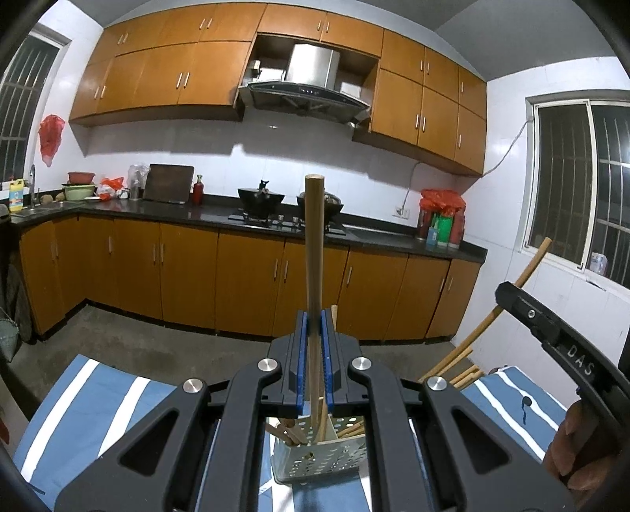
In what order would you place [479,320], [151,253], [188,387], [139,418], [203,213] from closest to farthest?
1. [188,387]
2. [139,418]
3. [151,253]
4. [203,213]
5. [479,320]

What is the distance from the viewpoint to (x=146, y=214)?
116.2 cm

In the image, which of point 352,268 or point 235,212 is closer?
point 352,268

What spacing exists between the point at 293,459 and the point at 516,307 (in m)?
0.259

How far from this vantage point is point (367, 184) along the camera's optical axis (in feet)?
6.152

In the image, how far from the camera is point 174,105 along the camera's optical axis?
118.3 cm

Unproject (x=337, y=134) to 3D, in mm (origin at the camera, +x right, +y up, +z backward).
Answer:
(184, 947, -1737)

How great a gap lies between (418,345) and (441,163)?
150.1 centimetres

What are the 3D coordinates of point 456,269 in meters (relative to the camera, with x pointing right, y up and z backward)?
(1.053, -0.102, -1.574)

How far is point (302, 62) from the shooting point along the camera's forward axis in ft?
4.156

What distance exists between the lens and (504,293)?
0.132 metres

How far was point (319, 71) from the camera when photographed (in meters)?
1.304

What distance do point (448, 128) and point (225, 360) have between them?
7.314ft

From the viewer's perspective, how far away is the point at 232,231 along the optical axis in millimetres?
1267

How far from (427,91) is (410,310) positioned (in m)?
1.652

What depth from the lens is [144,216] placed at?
115.1 centimetres

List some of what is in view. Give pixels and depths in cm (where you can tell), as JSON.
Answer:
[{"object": "upright wooden stick", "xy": [314, 244]}, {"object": "pale perforated utensil holder", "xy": [319, 457], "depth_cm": 20.5}, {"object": "stove", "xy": [276, 221], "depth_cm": 144.1}, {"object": "dark counter", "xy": [213, 213]}]

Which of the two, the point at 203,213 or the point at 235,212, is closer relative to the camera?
the point at 203,213
